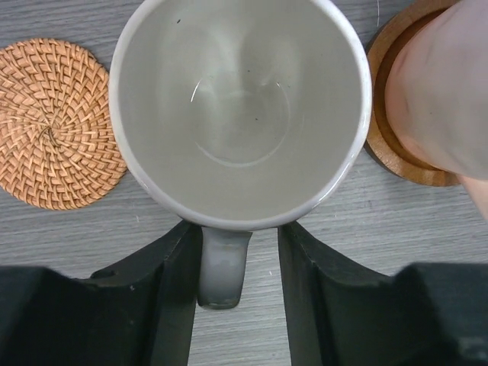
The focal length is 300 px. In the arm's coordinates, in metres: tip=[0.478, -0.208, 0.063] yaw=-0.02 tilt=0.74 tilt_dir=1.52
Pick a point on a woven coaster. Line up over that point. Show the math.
Woven coaster: at (53, 121)
Spot straight below the gripper: (239, 218)
Offset right in the image ≈ -0.108 m
Offset up in the image ≈ 0.049 m
Image right, in the arm's axes = (cos(yaw), sin(yaw)) = (cos(-0.02), sin(-0.02)) = (1.000, -0.020)
Image up, in the arm's axes = (-sin(yaw), cos(yaw)) = (0.020, 1.000)
Move = offset right · image right + offset up · image up = -0.108 · (1.000, -0.020) + 0.049 · (0.020, 1.000) = (-0.107, 0.051) m
Goal = tip + move = (0.478, -0.208) + (-0.107, 0.051) = (0.371, -0.157) m
Length of the move = √((-0.107)² + 0.051²) = 0.119 m
Lined up before moving (within 0.02 m)? 0.119 ≥ 0.02, so no
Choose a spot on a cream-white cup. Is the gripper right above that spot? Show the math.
Cream-white cup: at (241, 106)
Spot straight below the gripper: (239, 218)
Offset right in the image ≈ 0.001 m
Offset up in the image ≈ 0.056 m
Image right, in the arm's axes = (cos(yaw), sin(yaw)) = (cos(-0.02), sin(-0.02)) = (1.000, -0.020)
Image up, in the arm's axes = (-sin(yaw), cos(yaw)) = (0.020, 1.000)
Move = offset right · image right + offset up · image up = 0.001 · (1.000, -0.020) + 0.056 · (0.020, 1.000) = (0.002, 0.056) m
Goal = tip + move = (0.478, -0.208) + (0.002, 0.056) = (0.480, -0.152) m
Length of the move = √(0.002² + 0.056²) = 0.056 m
Lined up (within 0.02 m)? 0.056 ≥ 0.02, so no
